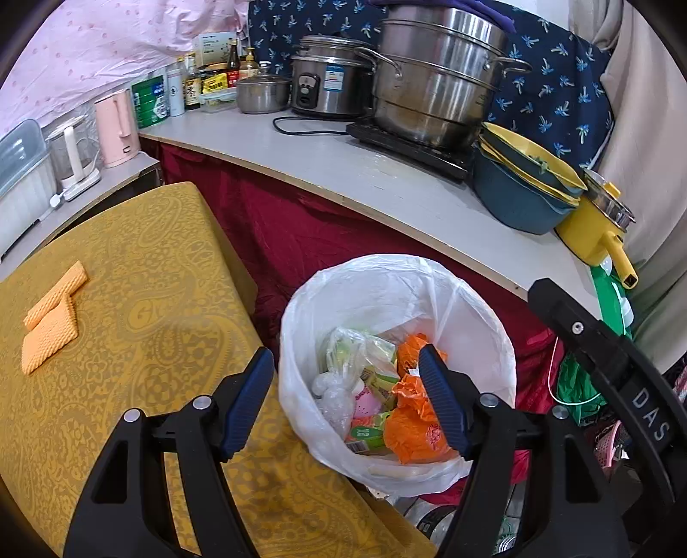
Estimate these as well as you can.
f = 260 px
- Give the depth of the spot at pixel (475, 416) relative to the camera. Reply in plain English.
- From the lens, the spot at pixel (475, 416) is about 7.0 centimetres away.
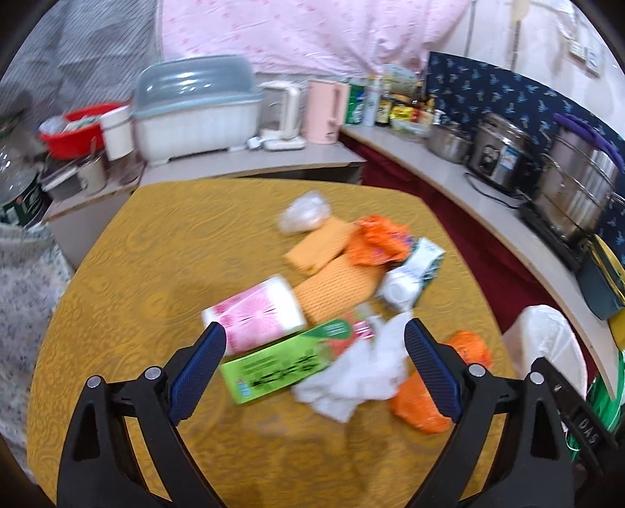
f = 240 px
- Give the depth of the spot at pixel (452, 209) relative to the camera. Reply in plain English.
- From the lens, the spot at pixel (452, 209) is about 61.4 centimetres away.
